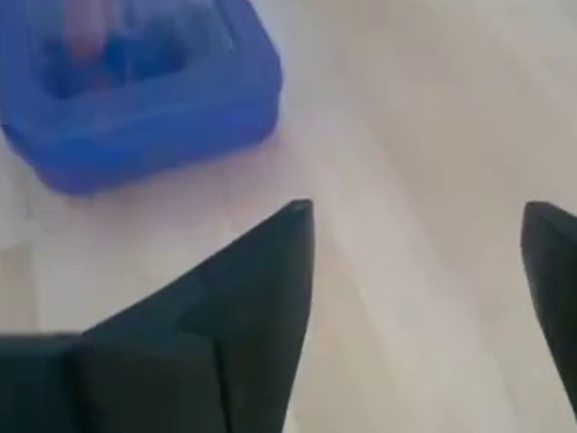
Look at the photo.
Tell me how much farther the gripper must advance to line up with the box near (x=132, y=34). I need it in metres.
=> around 0.225 m
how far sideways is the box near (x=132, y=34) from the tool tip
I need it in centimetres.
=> left by 14.7 cm
